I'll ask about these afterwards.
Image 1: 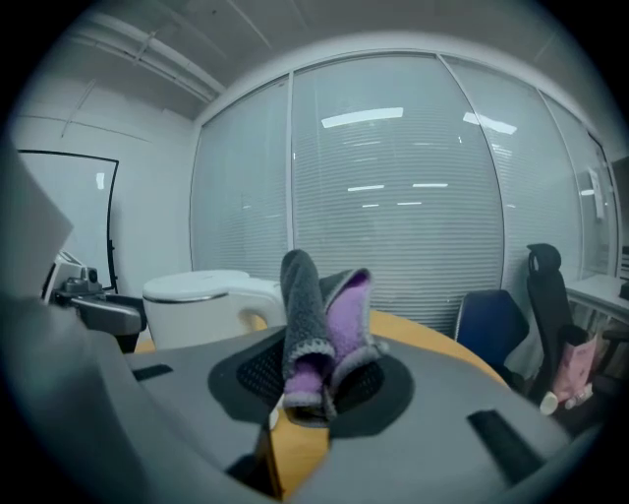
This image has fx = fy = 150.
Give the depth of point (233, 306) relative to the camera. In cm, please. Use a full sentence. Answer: The camera sees point (233, 306) at a depth of 13.4 cm.
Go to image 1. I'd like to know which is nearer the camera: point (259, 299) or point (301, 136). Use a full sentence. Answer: Comparing point (259, 299) with point (301, 136), the nearer to the camera is point (259, 299).
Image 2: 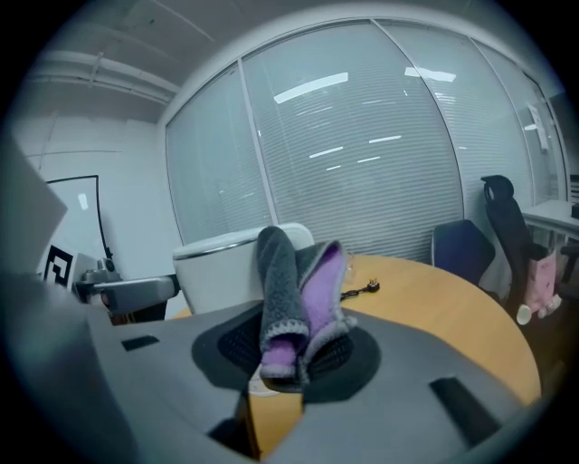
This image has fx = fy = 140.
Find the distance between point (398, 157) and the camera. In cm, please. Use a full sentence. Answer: The estimated depth of point (398, 157) from the camera is 51.7 cm.
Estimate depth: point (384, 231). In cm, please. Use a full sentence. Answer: In camera coordinates, point (384, 231) has a depth of 61.3 cm.
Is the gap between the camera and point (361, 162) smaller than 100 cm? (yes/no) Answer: Yes
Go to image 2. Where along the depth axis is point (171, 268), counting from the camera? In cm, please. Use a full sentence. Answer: The z-distance from the camera to point (171, 268) is 113.0 cm.
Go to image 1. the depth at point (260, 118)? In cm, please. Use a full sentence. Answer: The depth of point (260, 118) is 81.4 cm.
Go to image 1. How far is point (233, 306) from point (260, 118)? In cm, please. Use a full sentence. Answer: The 3D distance between point (233, 306) and point (260, 118) comes to 124.9 cm.
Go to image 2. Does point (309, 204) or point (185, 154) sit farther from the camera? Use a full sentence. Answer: As for point (309, 204) and point (185, 154), the farther away is point (185, 154).
